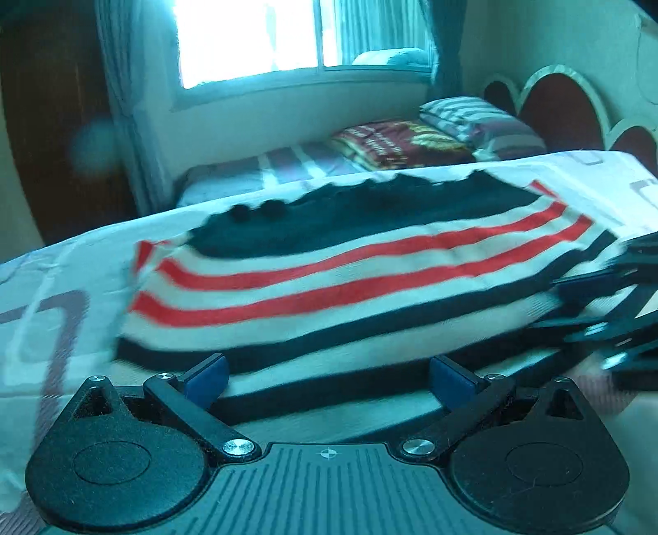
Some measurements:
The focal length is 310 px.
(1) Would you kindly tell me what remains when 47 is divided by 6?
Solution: A remainder of 5
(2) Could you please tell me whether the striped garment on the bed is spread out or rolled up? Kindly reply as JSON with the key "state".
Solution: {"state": "spread out"}
(3) distance pixel (143, 393) and the red patterned blanket seen at (394, 142)
I need it in cm. Leave out the unit.
Solution: 131.6
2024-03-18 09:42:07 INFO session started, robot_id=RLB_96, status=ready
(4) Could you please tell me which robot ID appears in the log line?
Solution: The robot ID in the log line is RLB_96.
(5) Range to the red patterned blanket seen at (394, 142)? I need it in cm. Leave out the unit.
Solution: 118.3
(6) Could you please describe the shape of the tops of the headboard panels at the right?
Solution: The tops of the headboard panels are rounded arches.
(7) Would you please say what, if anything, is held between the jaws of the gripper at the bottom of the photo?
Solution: Nothing
(8) How far does pixel (249, 190) lie from the point of view of this shot? I need it in cm. Leave out the unit.
Solution: 115.1
